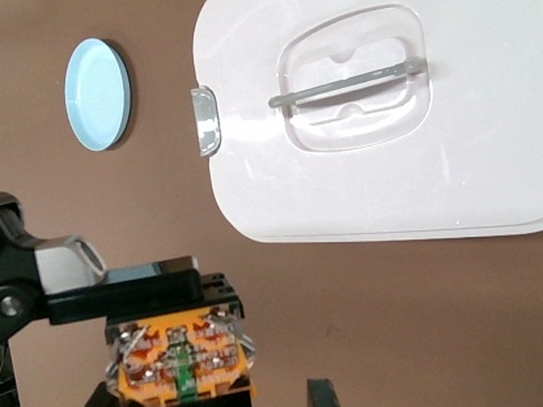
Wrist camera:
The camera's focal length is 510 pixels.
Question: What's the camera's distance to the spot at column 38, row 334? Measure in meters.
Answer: I'd say 1.165 m.

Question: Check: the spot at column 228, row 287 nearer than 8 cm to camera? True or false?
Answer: False.

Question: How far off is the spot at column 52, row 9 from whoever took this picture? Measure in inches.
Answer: I'd say 36.8 in.

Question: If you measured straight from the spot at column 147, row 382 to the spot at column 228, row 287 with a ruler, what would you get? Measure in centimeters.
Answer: Straight line: 3.3 cm.

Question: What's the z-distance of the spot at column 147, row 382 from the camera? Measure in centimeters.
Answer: The depth is 12.9 cm.

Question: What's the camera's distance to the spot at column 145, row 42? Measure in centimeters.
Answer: I'd estimate 77.3 cm.

